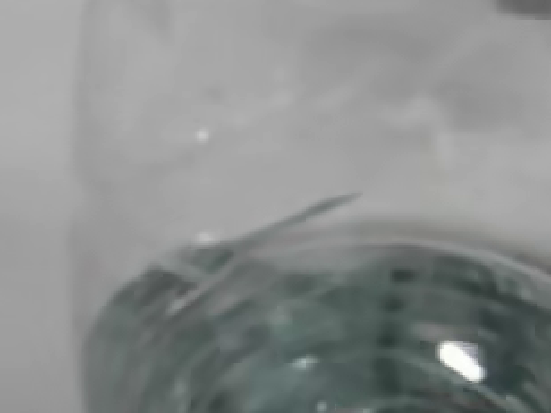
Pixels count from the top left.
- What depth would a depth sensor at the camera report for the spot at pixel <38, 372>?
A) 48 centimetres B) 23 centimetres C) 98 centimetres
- B
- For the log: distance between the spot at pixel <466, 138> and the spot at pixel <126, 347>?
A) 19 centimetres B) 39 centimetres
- A
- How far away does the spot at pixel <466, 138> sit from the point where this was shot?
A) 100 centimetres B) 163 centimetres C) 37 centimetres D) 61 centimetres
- C
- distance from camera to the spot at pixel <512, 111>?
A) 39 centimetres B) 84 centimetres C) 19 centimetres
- A
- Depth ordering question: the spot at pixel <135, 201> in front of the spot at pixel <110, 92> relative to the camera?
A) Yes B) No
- A
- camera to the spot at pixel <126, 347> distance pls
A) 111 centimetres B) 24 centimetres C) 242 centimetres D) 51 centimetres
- B
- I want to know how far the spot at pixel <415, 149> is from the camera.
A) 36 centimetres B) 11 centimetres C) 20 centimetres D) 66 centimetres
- A
